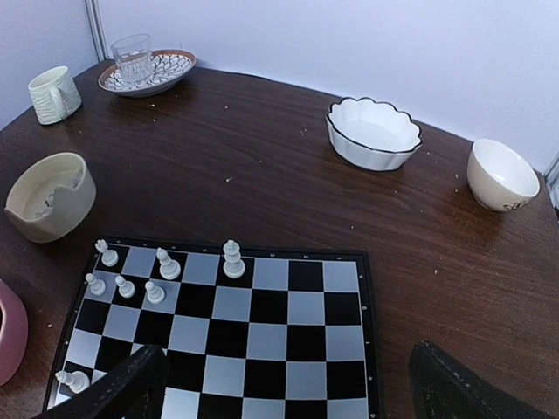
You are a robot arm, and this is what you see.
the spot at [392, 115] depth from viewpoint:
429 mm
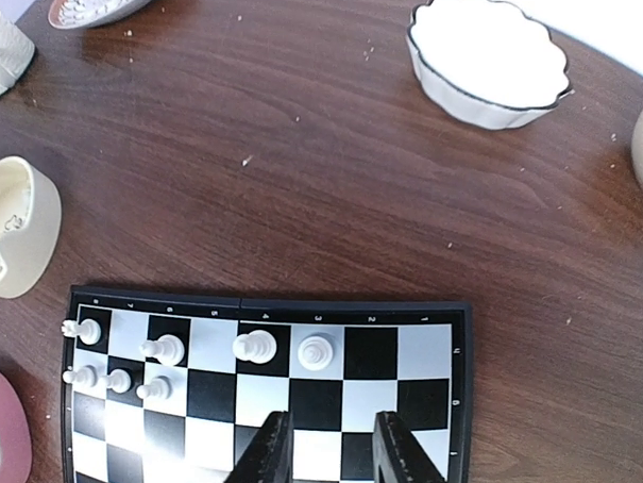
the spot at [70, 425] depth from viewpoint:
195 mm
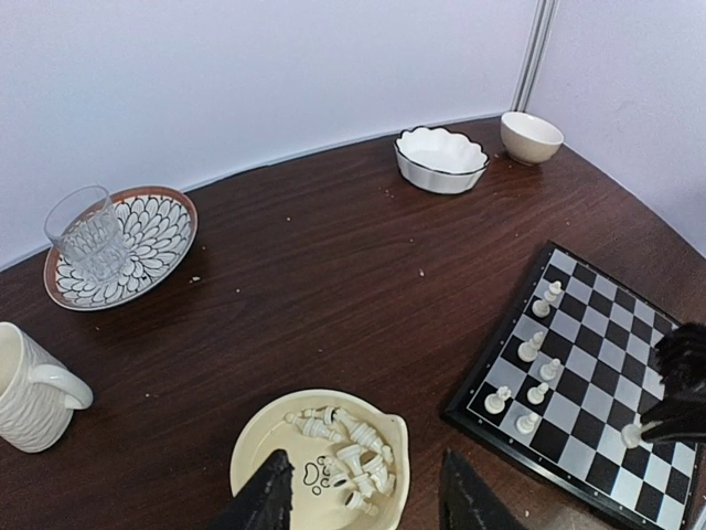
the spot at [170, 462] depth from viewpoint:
255 mm
